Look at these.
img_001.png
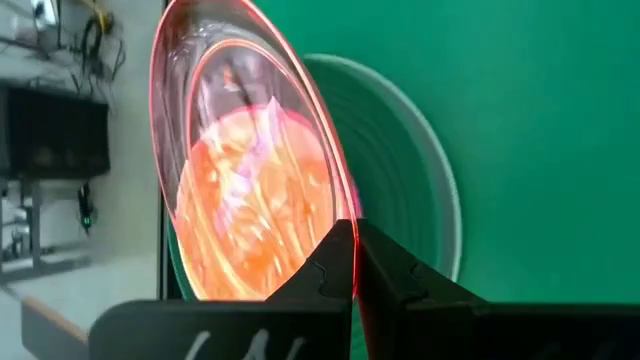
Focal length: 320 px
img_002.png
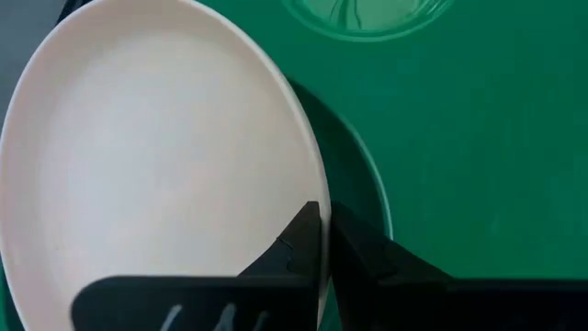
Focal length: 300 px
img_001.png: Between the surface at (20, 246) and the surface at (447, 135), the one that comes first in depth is the surface at (447, 135).
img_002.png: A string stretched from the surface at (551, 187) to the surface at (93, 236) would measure one foot.
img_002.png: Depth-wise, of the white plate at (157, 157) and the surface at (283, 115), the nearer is the surface at (283, 115).
